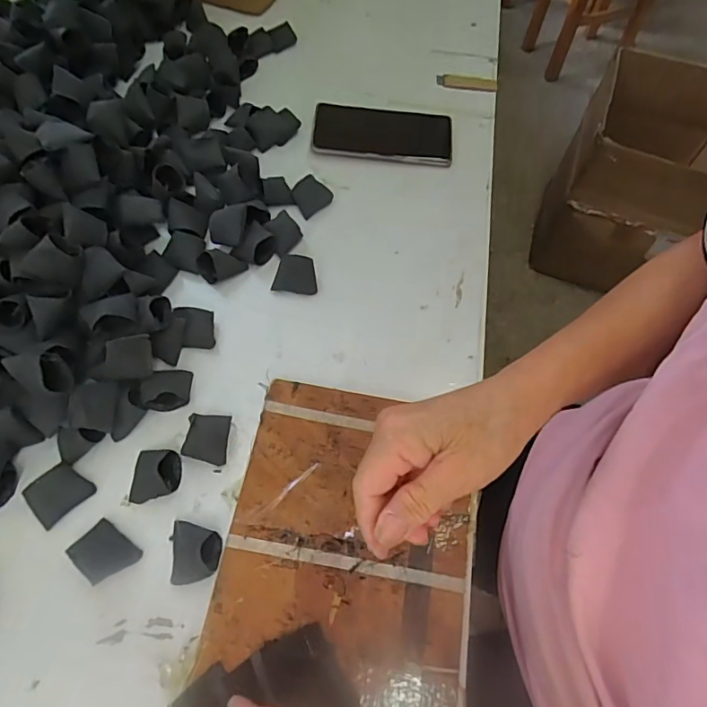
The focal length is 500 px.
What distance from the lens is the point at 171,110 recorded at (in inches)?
21.46

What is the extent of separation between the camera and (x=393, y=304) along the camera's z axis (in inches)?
19.22

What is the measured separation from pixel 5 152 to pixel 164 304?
20.7 cm

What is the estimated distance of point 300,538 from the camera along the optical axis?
374 mm

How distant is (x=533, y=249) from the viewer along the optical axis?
1.411 meters

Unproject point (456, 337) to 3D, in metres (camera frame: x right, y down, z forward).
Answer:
(0.098, -0.015, 0.475)

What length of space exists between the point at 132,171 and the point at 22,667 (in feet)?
1.388

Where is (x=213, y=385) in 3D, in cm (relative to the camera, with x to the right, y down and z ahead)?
(-12.3, 2.8, 44.0)

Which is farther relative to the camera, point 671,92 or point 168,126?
point 671,92

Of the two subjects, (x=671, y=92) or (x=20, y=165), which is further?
(x=671, y=92)

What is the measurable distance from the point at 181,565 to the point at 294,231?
320mm

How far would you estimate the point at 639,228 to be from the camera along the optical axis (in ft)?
3.911

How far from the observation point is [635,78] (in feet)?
3.857

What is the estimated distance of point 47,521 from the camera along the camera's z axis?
0.381 metres

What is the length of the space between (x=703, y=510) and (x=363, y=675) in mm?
237

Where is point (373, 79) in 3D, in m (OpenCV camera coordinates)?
(0.034, -0.458, 0.831)

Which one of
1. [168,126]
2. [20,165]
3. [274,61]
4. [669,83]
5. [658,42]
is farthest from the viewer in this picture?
[658,42]

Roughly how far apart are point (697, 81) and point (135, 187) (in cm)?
133.8

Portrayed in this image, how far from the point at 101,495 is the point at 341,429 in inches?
7.74

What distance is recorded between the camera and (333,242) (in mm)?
518

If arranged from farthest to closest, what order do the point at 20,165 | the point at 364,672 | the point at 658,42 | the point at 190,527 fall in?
the point at 658,42, the point at 20,165, the point at 190,527, the point at 364,672

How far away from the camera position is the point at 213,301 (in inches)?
18.82
